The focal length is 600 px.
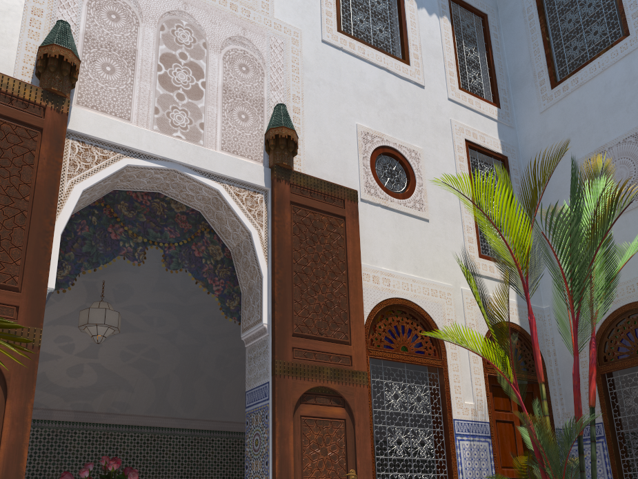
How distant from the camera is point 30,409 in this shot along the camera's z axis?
2286 millimetres

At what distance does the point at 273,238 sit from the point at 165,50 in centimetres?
118

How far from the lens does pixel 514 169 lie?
4.89 meters

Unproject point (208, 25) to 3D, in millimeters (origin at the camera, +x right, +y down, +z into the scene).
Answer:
(-638, -1220, 3697)

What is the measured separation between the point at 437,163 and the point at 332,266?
142 cm

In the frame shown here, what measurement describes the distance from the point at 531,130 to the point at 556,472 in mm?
3031

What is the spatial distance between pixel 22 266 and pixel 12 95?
2.61 feet

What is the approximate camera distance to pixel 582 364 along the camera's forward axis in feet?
13.3

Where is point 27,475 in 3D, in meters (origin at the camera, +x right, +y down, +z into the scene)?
(-2.13, 1.71, 4.19)

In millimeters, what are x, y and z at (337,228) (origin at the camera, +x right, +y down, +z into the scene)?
(108, -58, 3549)

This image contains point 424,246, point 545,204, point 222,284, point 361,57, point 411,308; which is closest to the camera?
point 222,284

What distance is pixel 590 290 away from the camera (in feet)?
10.3

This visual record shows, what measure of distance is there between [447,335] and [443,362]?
64 cm

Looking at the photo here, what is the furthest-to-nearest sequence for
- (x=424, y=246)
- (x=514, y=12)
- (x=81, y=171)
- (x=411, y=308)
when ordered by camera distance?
(x=514, y=12), (x=424, y=246), (x=411, y=308), (x=81, y=171)

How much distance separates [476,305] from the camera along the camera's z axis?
4044 millimetres

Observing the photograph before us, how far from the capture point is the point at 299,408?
2.95m

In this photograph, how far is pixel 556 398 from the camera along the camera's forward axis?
13.6 ft

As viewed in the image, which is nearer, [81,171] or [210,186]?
[81,171]

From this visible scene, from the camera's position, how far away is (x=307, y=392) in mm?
3008

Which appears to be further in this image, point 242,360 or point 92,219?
point 242,360

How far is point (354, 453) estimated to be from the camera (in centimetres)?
301

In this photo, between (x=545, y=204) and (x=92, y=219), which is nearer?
(x=92, y=219)

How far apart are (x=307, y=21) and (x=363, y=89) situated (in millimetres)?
562
